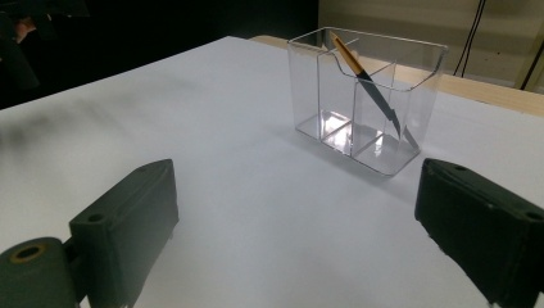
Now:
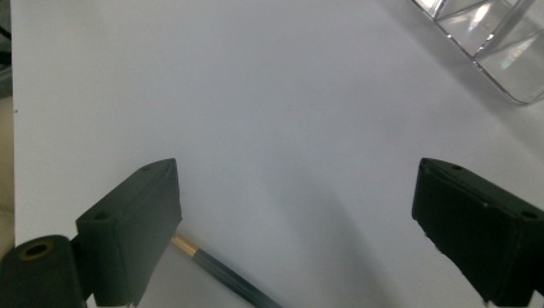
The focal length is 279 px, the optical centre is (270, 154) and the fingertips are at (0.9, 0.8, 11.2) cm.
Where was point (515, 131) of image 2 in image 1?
[393, 193]
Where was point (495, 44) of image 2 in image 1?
[358, 146]
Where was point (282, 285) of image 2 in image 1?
out of view
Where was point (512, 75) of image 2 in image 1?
[378, 160]
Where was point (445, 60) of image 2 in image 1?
[335, 162]
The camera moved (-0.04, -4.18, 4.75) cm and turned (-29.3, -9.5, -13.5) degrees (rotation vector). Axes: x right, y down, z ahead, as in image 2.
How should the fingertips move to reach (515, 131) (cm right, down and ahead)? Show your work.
Match in image 1: (393, 193)
Lens distortion: small
Corrected for the turn = (393, 193) rotated by (29.3, 9.5, 13.5) degrees = (463, 82)
Parallax in x = 463 - 515 = -52 px
Pixels from centre = 463 - 270 = 193 px
Depth = (focal length * move right - pixels from centre * move ahead) / parallax = (279 * (-0.04) - 193 * 4.75) / (-52) = (-11.16 - 916.75) / (-52) = -927.91 / (-52) = 17.8 cm
Right of the camera = (x - centre x) * depth / focal length = (515 - 270) * 17.8 / 279 = 15.6 cm
Down from the camera = (y - centre y) * depth / focal length = (131 - 154) * 17.8 / 279 = -1.5 cm
Offset = (right, down, depth) - fingertips = (15.6, -1.5, 17.8) - (0.9, 0.8, 11.2) = (14.7, -2.3, 6.6) cm
Between the fingers? no
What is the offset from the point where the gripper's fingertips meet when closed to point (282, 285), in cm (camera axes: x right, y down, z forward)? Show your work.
Match in image 1: out of view, so can't triangulate
Depth by eye ~ 14.8 cm
Right of the camera = (x - centre x) * depth / focal length = (282 - 270) * 14.8 / 279 = 0.6 cm
Down from the camera = (y - centre y) * depth / focal length = (285 - 154) * 14.8 / 279 = 6.9 cm
Offset = (right, down, depth) - fingertips = (0.6, 6.9, 14.8) - (0.9, 0.8, 11.2) = (-0.3, 6.1, 3.6) cm
Between the fingers? no
